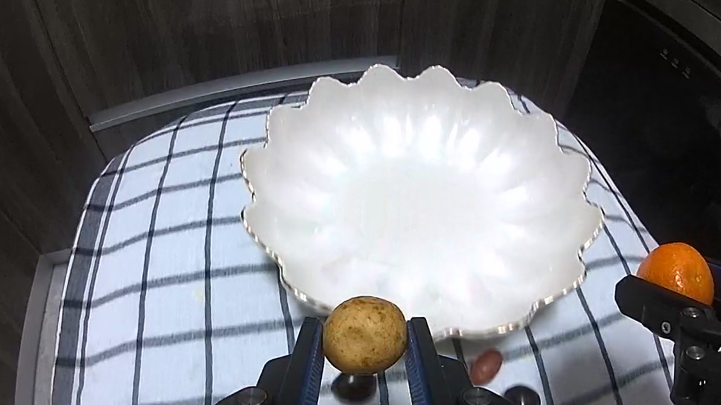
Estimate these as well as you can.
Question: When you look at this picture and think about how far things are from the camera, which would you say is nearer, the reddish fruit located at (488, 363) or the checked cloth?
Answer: reddish fruit

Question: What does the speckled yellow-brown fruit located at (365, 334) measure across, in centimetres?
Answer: 2.6

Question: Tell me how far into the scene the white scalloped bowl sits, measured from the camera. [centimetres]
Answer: 33.4

